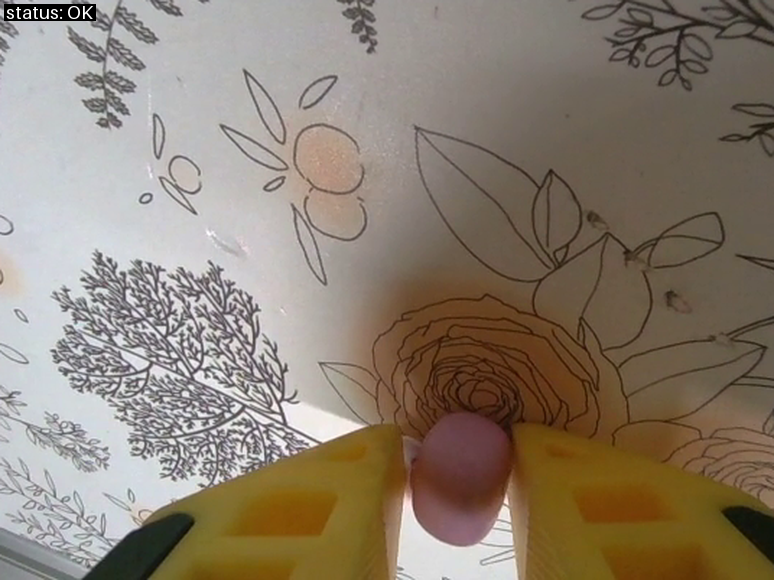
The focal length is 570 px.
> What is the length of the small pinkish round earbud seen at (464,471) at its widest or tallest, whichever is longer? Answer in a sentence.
That's around 2.1 centimeters.
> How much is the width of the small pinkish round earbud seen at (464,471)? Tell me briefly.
Close to 1.5 centimeters.
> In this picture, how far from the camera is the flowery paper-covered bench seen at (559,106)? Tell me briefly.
Maybe 6.6 centimeters.
